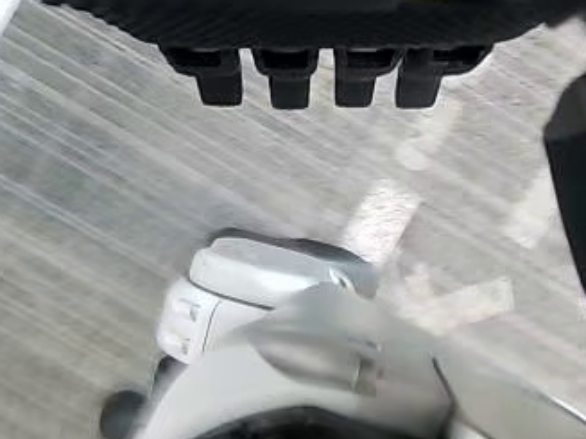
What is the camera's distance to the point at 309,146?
0.64m

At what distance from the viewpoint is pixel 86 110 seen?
2.144 feet

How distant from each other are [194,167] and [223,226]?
7.9 centimetres

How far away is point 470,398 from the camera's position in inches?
3.39

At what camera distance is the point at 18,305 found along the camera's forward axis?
26.74 inches

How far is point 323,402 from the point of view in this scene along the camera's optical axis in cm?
9.0

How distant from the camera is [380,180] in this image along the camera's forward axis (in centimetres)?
63.8

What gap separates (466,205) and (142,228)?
39.2 centimetres

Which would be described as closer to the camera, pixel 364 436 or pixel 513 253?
pixel 364 436

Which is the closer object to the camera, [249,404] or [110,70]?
[249,404]

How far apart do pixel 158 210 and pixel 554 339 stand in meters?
0.50

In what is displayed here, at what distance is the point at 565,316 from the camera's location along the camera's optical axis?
0.65 m

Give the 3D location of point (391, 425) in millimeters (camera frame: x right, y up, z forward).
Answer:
(15, -31, 84)

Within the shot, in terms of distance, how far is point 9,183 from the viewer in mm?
668

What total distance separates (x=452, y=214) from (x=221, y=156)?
0.939ft

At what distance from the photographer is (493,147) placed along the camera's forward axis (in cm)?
62.8

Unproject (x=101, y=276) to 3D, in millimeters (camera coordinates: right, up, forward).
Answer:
(-232, -68, 671)

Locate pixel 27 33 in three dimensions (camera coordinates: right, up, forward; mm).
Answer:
(-321, 227, 651)

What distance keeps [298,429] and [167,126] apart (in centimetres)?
60.0

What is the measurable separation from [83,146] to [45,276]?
0.543ft

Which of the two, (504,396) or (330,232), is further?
(330,232)
